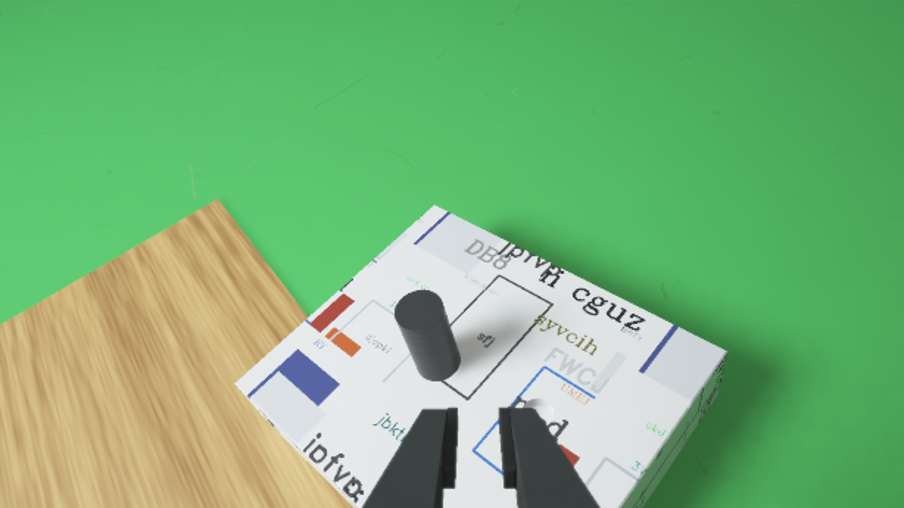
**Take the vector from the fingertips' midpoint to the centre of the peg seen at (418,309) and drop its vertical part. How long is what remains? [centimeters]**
5.9 cm

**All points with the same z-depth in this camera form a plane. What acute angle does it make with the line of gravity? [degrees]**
46 degrees

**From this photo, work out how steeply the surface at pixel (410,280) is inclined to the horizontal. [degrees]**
0 degrees

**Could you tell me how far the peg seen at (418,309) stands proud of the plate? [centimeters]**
2.9 cm

